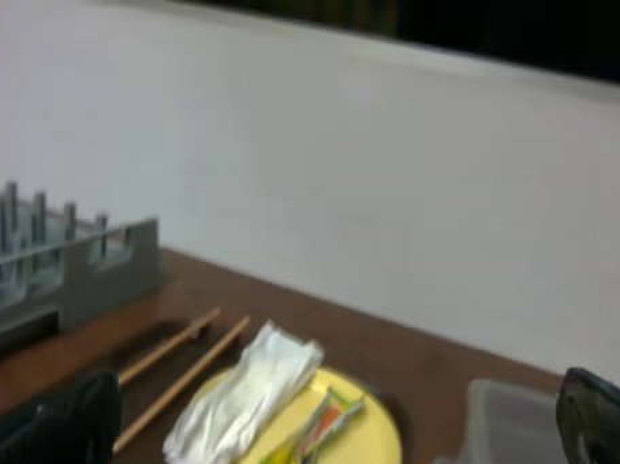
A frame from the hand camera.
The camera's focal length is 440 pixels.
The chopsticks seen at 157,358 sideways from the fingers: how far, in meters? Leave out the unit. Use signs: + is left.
+0.180
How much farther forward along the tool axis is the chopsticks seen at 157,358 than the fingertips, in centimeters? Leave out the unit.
28.7
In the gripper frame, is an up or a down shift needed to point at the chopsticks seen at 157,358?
down
